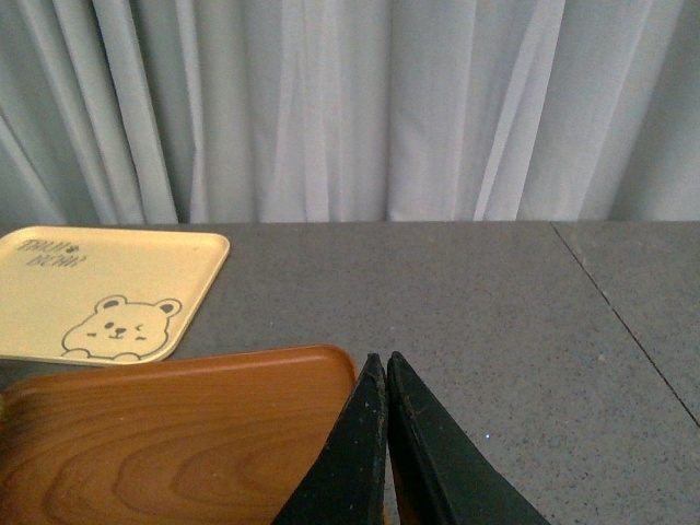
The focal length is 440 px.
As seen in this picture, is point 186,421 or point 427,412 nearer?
point 427,412

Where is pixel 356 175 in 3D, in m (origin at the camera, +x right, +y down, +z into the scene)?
(0.008, -0.128, 0.607)

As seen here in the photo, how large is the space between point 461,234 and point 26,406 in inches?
20.13

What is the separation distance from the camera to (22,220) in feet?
2.065

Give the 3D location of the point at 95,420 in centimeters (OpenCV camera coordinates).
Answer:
(-20.8, 12.5, 35.3)

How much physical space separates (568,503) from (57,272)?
1.899 ft

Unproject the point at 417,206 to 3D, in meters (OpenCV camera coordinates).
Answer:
(0.093, -0.085, 0.606)

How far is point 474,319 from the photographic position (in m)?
0.454

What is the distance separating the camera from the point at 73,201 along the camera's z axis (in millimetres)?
622

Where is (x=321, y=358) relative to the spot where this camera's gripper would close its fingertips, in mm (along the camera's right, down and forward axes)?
(-35, 62, 304)

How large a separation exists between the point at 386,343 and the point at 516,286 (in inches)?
7.21

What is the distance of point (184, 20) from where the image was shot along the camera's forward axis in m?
0.466

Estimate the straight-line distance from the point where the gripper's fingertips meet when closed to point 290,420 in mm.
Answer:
276

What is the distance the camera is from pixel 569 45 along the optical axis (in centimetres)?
47.8

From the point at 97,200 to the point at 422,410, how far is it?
0.647 metres

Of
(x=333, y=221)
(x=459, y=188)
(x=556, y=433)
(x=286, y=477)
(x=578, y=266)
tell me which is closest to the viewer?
(x=286, y=477)

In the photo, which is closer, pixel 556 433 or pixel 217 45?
pixel 556 433

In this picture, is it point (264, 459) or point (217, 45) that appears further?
point (217, 45)

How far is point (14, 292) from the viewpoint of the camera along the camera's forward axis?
49.8 centimetres

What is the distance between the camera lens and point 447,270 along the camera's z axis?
1.730 ft

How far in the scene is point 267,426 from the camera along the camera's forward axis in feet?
1.140

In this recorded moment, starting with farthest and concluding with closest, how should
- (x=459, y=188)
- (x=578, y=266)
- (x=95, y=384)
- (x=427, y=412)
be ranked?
(x=459, y=188)
(x=578, y=266)
(x=95, y=384)
(x=427, y=412)

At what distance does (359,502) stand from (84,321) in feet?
1.599

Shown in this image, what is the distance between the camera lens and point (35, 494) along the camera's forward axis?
0.999 ft

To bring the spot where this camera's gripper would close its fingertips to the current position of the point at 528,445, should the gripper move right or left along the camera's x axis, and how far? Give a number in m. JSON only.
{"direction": "right", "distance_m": 0.130}

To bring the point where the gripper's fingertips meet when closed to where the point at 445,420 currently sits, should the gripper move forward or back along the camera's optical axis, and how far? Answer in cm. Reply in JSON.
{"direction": "back", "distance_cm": 2.4}

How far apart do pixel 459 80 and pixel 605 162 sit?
0.260 m
